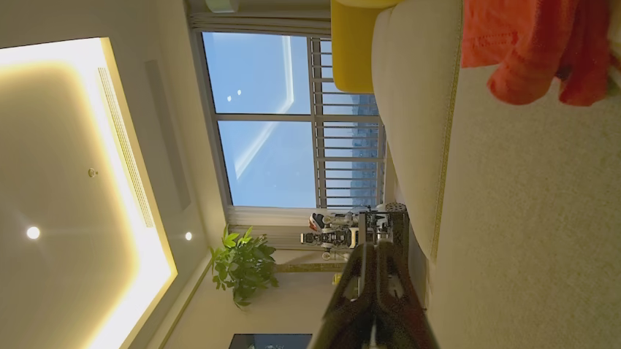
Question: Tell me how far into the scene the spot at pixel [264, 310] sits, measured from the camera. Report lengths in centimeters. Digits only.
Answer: 332.8

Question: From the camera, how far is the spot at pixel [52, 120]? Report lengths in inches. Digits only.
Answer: 86.8

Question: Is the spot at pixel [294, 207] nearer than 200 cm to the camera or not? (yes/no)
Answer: No

